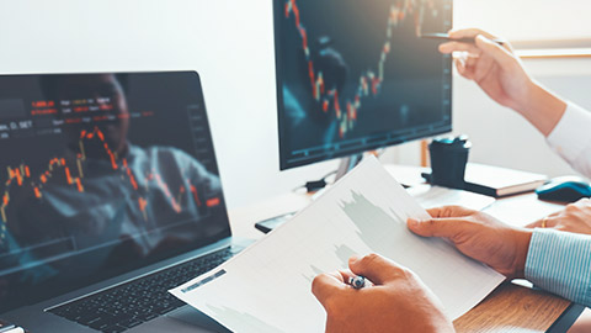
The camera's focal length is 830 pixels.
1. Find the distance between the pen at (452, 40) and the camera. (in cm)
131.1 cm
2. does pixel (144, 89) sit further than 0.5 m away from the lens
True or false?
True
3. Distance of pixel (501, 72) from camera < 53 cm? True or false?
False
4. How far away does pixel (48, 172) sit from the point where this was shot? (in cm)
95.3 cm
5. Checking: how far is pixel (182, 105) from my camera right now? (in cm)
107.0 cm
